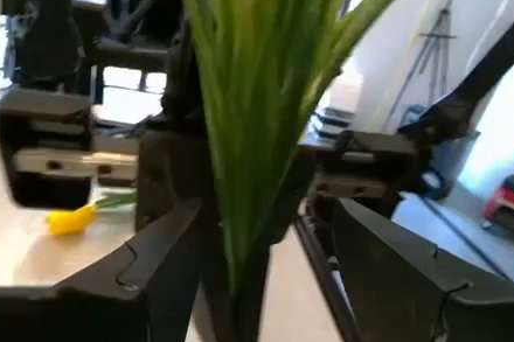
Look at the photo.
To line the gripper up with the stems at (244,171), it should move 0.7 cm to the left and 0.9 cm up.
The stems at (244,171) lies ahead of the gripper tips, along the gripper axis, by 1.3 cm.
